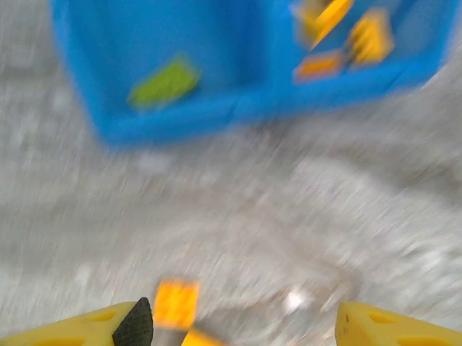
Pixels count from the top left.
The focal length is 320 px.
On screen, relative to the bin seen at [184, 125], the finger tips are lower.
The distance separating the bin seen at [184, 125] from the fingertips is 202 millimetres.
